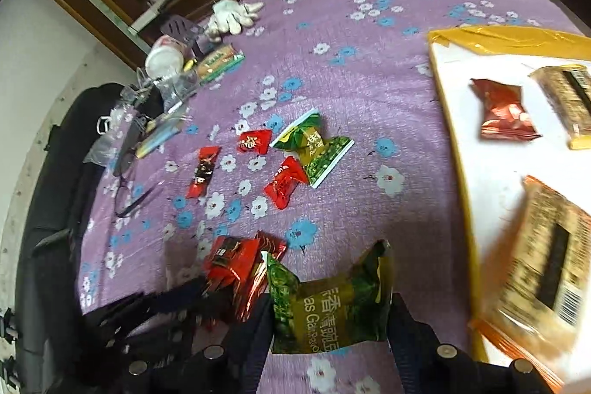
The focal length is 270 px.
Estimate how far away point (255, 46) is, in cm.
35.2
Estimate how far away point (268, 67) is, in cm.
31.6
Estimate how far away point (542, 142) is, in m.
0.16
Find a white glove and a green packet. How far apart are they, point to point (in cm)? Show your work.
White glove: at (230, 15), depth ≈ 38.2 cm
Green packet: at (327, 314), depth ≈ 9.7 cm
Gap across the image ≈ 50.3 cm
Depth gap = 38.2 - 9.7 = 28.5 cm
Distance = √(gap across the image² + depth gap²) = √(50.3² + 28.5²) = 57.8 cm
